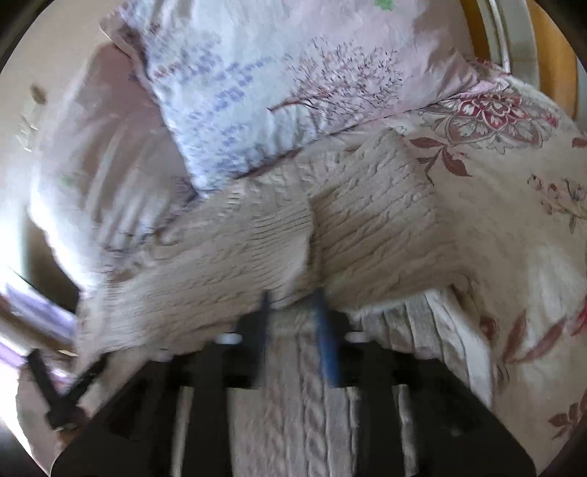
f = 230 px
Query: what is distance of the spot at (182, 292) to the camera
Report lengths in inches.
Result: 8.4 inches.
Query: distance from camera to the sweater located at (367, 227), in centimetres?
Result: Depth: 14.4 centimetres.
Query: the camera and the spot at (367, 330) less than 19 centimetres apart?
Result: Yes.
